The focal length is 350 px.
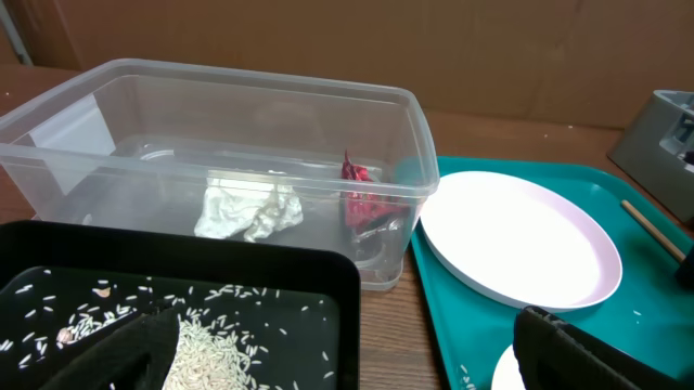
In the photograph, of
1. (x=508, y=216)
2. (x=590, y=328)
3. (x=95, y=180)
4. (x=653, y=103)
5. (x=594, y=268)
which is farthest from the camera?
(x=653, y=103)

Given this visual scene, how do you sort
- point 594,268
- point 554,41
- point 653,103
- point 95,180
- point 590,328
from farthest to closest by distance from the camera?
point 554,41 → point 653,103 → point 594,268 → point 590,328 → point 95,180

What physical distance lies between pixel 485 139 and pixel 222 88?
0.382 m

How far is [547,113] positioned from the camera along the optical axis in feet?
1.993

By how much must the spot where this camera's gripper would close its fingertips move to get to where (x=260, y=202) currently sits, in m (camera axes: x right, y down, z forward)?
(-0.064, -0.029, 0.165)

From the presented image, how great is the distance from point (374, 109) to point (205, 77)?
0.594ft

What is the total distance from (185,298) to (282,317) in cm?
7.5

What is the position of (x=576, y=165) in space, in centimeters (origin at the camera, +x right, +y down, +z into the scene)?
(30.2, -4.1, 46.3)

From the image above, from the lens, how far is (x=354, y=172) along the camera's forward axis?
1.272ft

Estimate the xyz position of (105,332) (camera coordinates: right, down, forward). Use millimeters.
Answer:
(-50, 28, 72)

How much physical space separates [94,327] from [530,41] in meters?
0.634

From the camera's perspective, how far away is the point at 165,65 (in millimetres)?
365

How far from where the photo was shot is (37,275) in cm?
26.6

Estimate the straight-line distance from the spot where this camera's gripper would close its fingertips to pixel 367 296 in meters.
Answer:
0.202

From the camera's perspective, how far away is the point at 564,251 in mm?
345

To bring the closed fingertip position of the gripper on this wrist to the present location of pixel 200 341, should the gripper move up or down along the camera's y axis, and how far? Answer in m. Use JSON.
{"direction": "down", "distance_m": 0.066}

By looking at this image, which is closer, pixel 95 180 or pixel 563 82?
pixel 95 180

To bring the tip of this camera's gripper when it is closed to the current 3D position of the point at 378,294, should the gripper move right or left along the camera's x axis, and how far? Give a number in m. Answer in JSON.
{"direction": "right", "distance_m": 0.026}

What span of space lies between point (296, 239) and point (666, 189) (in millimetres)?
488

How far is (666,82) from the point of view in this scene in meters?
0.569

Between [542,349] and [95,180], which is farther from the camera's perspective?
[95,180]

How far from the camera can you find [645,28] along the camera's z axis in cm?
52.0

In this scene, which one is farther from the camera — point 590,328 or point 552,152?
point 552,152

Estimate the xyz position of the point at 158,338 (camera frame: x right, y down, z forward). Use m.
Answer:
(-0.047, 0.035, 0.086)

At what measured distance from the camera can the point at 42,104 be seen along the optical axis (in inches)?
10.66

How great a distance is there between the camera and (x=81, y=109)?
31.1 centimetres

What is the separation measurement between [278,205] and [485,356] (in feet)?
0.615
